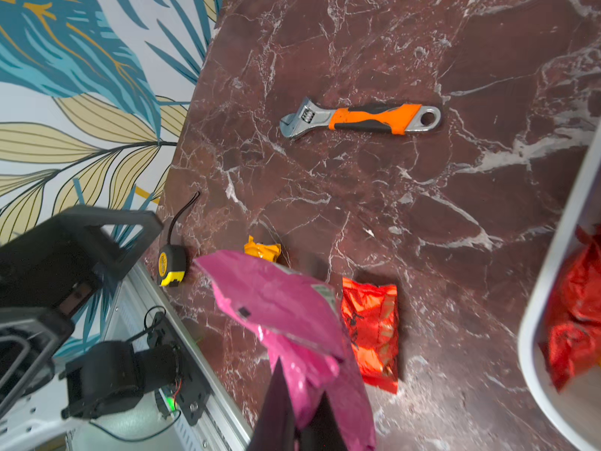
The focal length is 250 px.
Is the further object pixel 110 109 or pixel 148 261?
pixel 148 261

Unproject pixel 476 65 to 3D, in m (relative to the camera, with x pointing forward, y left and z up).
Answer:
(0.238, -0.163, 0.139)

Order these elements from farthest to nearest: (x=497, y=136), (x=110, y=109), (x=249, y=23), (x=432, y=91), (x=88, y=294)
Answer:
(x=110, y=109) > (x=249, y=23) > (x=432, y=91) > (x=497, y=136) > (x=88, y=294)

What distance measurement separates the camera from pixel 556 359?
0.155m

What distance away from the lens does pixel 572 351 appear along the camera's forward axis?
149mm

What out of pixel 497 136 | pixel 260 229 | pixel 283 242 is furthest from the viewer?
pixel 260 229

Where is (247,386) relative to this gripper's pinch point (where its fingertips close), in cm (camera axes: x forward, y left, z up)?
(26.4, 7.4, -16.4)

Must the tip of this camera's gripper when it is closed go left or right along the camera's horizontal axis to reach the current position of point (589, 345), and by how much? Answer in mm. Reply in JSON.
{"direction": "right", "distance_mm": 161}

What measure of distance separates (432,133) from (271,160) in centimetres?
21.4

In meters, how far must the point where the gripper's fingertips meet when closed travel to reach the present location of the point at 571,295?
0.170

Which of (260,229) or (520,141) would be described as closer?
(520,141)

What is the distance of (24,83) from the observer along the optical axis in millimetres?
398

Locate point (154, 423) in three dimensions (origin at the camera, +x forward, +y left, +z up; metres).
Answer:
(0.475, 0.276, -0.349)

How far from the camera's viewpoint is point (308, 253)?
32.3 cm

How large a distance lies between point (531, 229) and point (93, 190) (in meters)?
0.703

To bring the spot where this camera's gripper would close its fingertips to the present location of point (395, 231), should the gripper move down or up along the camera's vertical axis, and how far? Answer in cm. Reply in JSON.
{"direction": "up", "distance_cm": 4.4}

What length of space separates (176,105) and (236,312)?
0.642m

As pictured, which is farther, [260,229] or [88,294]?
[260,229]

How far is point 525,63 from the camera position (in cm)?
21.8

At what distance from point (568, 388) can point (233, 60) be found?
558mm

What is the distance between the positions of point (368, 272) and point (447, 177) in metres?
0.116

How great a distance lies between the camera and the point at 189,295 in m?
0.463

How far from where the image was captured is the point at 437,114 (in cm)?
24.3

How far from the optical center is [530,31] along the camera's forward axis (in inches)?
8.60

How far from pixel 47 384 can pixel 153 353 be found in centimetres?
12.5

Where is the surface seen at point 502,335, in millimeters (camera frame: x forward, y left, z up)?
(210, -163, -83)

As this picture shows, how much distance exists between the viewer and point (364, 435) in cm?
10.2
